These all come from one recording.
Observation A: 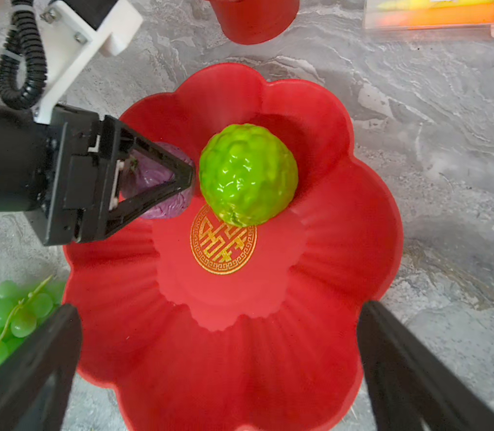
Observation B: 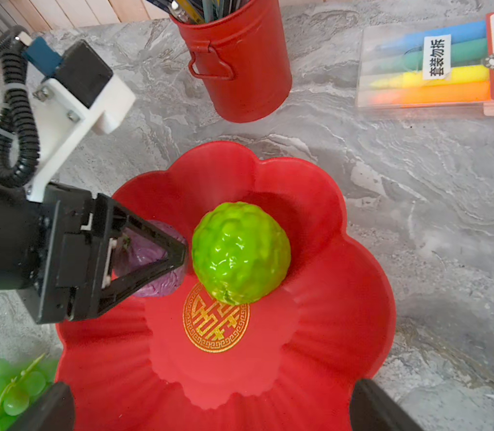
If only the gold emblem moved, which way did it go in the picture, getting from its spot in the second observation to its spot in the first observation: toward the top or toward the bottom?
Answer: toward the top
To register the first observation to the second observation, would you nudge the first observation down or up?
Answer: down
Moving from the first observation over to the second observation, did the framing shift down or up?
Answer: up
